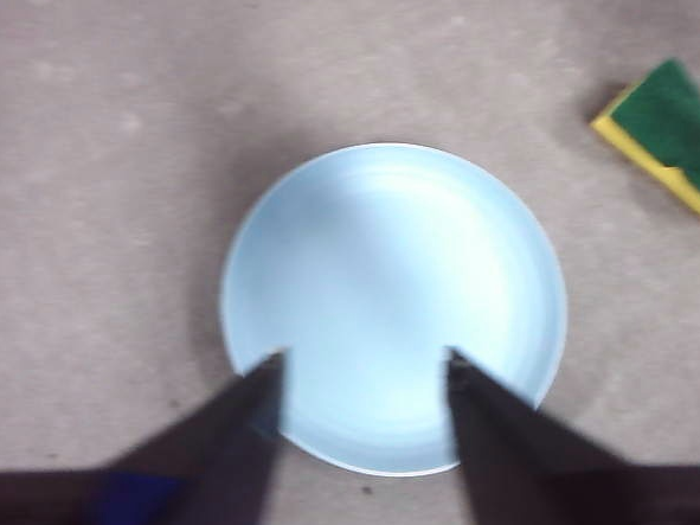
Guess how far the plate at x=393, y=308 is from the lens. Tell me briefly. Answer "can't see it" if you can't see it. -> 0.333 meters from the camera.
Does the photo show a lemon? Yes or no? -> No.
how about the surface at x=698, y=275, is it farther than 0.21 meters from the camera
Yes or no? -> Yes.
